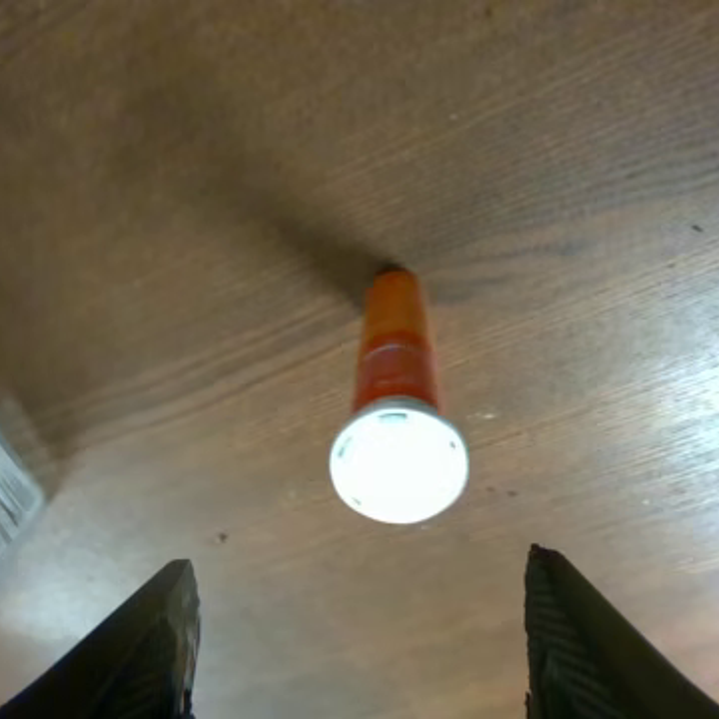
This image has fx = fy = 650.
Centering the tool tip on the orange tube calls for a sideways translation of 1.8 cm to the right.
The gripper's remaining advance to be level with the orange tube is 10.8 cm.
